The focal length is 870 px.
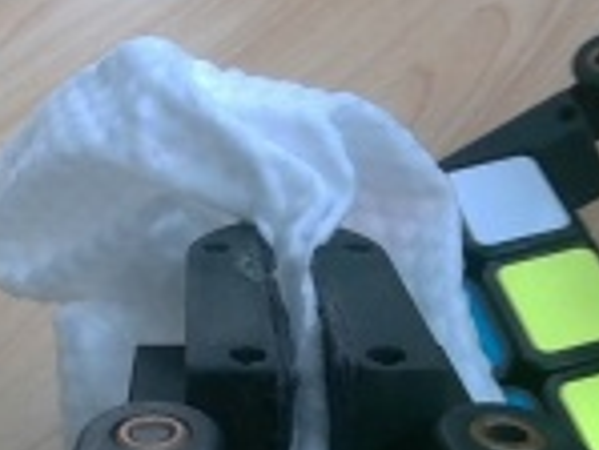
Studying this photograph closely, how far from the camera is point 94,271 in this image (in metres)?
0.110

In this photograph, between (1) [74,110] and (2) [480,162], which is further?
(2) [480,162]

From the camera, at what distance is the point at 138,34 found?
0.923 feet

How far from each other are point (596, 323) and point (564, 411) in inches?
0.55

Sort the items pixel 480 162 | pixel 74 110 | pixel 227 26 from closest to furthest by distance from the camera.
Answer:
pixel 74 110 < pixel 480 162 < pixel 227 26

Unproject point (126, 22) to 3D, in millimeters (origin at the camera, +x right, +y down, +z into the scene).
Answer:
(-57, -67, 285)

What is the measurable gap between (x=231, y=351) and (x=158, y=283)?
0.098ft

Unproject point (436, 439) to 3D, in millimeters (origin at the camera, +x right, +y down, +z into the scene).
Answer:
(11, 17, 72)

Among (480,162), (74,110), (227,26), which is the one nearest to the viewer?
(74,110)

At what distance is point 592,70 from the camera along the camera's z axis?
148 millimetres

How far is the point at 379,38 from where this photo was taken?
0.288 metres

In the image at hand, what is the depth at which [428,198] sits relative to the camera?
11.0 centimetres

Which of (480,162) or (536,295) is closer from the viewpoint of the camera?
(536,295)

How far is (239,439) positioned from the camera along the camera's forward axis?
0.251 feet

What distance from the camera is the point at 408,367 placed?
0.077 m

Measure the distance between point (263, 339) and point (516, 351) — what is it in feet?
0.143

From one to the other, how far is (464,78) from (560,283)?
0.164 metres

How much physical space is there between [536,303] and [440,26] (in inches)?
7.80

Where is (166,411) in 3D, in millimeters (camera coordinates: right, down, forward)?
(-11, 16, 71)

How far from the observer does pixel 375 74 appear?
0.278m

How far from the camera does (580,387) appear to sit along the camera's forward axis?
0.120 m

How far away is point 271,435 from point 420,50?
226 millimetres
